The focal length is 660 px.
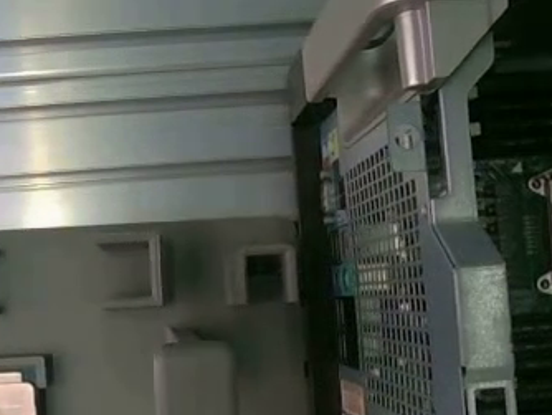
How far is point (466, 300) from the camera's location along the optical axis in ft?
0.711

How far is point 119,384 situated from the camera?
349mm

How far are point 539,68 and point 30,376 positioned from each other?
328 mm

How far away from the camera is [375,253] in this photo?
0.970 feet

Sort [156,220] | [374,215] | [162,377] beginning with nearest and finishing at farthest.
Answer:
1. [162,377]
2. [374,215]
3. [156,220]

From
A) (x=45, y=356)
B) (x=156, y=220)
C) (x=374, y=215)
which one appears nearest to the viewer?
(x=374, y=215)

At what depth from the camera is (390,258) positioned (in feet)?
0.908

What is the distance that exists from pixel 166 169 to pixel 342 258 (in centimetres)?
11.3

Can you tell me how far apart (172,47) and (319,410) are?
0.223m

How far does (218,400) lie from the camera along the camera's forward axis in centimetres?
22.3

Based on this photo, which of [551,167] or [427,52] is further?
[551,167]

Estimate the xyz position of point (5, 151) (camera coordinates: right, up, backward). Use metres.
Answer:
(-0.154, 0.033, -0.361)

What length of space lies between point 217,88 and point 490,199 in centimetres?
16.5

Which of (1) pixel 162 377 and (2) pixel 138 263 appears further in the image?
(2) pixel 138 263

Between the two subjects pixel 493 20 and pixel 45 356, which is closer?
pixel 493 20

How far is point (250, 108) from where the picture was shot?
388 mm

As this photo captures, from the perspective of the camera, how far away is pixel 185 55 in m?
0.386

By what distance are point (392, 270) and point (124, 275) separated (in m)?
0.154

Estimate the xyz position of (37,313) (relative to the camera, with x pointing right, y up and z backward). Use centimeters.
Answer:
(-13.2, -5.8, -34.6)

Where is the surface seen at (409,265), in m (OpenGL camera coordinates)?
(0.050, -0.022, -0.256)

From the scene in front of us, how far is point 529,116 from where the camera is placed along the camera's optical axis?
39.4 centimetres

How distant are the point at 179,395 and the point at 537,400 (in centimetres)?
23.8

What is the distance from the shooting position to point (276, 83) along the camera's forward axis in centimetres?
39.2
